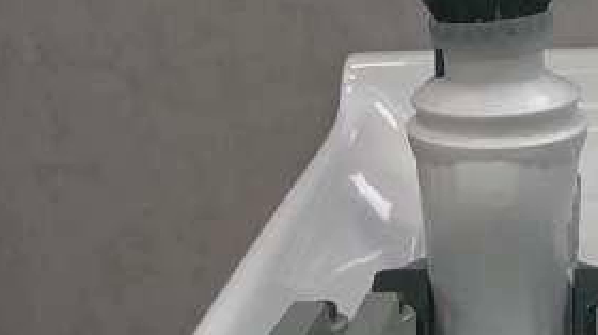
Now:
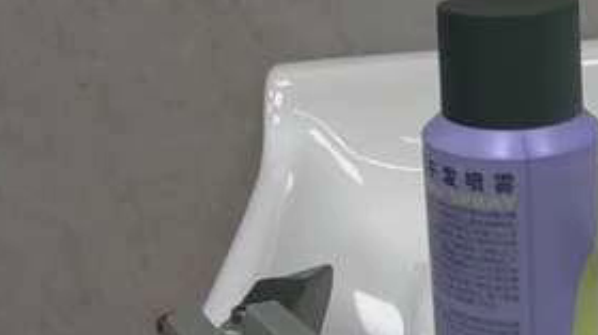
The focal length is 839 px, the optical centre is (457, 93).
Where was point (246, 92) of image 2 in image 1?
[331, 70]
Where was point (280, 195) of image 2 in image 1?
[346, 143]
